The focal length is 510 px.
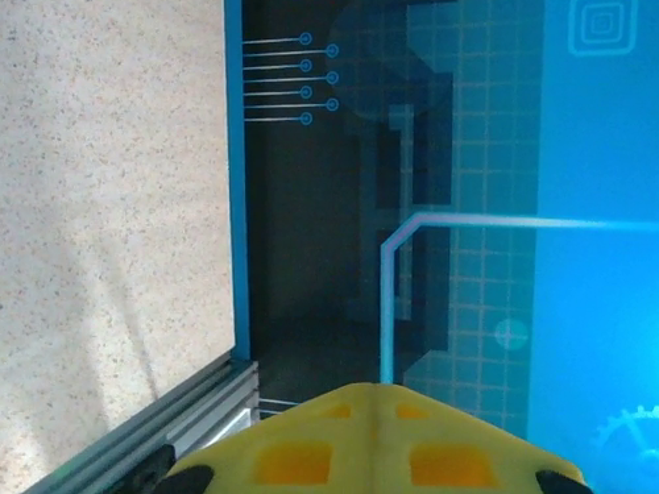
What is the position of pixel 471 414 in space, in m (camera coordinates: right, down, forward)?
(0.198, 0.233, 0.713)

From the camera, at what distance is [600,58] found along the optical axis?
589 mm

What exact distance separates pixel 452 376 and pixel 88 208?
503 millimetres

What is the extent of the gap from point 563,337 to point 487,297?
0.363ft

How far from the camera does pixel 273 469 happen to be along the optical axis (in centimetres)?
7.4

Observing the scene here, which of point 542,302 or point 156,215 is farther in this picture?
point 542,302

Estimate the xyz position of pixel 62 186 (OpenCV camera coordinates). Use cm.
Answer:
(-22.7, -5.2, 45.0)

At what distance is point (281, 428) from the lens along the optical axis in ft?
0.245

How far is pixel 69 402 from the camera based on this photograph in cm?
47.1

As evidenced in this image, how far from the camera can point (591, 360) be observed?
649 millimetres

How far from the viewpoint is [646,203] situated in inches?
23.53

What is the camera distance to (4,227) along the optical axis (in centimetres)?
40.3

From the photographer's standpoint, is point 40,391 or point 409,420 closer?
point 409,420

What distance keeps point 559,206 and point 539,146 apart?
80 mm

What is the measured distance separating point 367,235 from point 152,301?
29.7cm

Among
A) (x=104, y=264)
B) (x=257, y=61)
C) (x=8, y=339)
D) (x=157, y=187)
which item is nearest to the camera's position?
(x=8, y=339)

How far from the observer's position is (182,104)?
0.600m

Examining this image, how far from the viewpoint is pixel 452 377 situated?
714 mm

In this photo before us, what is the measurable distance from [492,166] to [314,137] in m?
0.250

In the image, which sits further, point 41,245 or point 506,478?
point 41,245

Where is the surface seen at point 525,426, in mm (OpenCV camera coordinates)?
(267, 244, 691)

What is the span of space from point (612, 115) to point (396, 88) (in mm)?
274

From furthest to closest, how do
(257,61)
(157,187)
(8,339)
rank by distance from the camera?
(257,61) → (157,187) → (8,339)
